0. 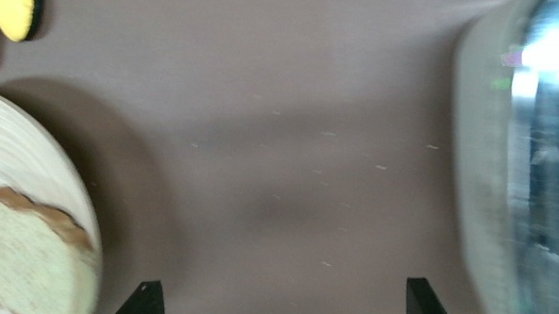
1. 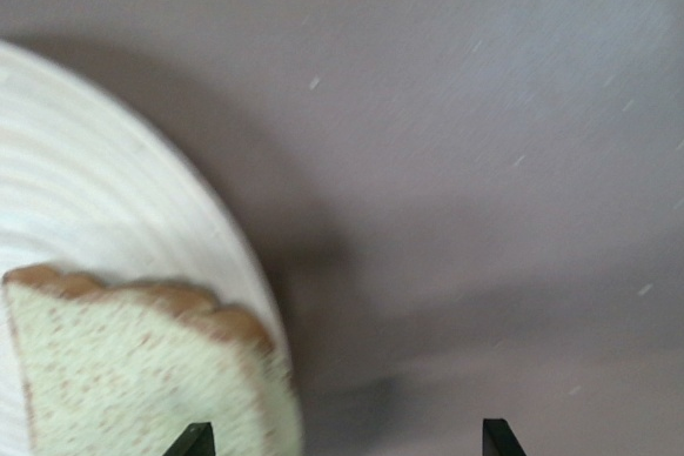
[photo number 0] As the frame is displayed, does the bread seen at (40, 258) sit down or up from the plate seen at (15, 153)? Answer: Down
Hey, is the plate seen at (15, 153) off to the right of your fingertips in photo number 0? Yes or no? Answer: No
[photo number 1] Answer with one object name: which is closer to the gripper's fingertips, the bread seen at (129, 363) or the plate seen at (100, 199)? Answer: The bread
